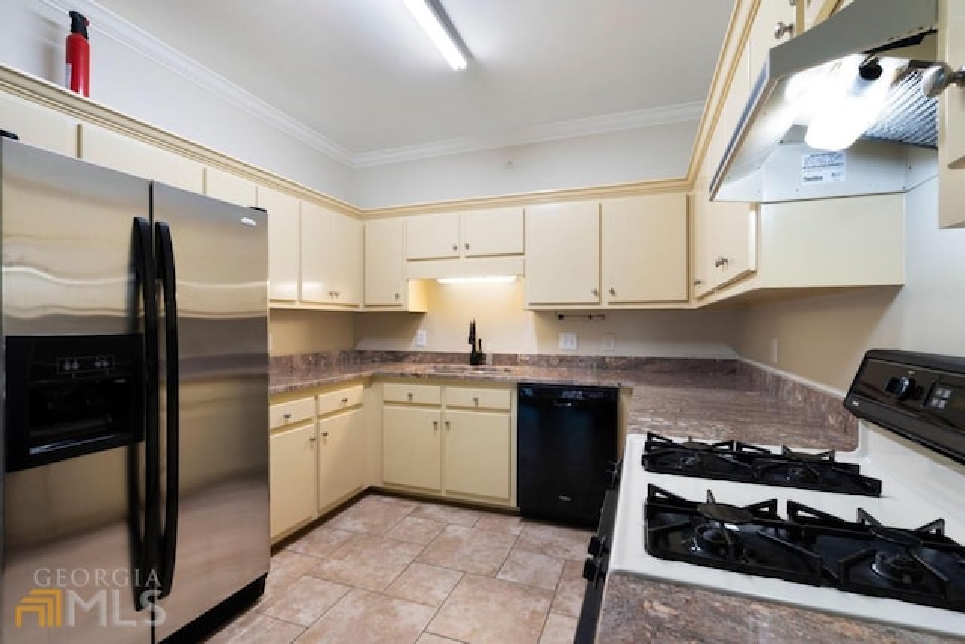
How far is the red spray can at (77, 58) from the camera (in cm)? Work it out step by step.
Edges: (79, 12), (76, 93)
Real size ≈ 33.6 cm
Apparent size = √((79 - 76)² + (93 - 12)²) = 81 px
Focal length ≈ 420 px
Distance from the camera = focal length × real size / apparent size = 420 × 33.6 / 81 = 174.2 cm
